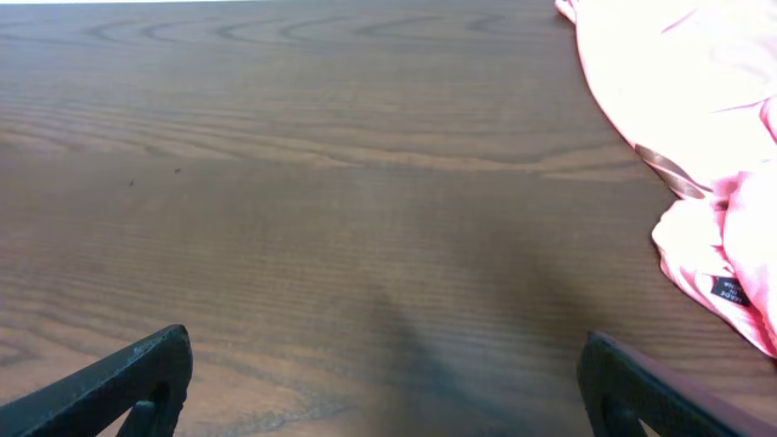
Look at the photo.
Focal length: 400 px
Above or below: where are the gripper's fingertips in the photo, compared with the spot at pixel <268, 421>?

above

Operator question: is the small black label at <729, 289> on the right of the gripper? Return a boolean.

true

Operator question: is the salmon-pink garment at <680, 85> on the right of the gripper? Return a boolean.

true

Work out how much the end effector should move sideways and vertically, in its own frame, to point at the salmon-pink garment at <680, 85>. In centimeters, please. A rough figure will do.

right 26 centimeters, up 3 centimeters

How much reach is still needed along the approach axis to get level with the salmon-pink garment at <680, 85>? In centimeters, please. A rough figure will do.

29 centimeters

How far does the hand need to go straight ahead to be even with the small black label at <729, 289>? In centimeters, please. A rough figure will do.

11 centimeters

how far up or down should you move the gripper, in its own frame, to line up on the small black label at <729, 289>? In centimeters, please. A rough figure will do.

down 5 centimeters

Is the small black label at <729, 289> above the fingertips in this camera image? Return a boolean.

true

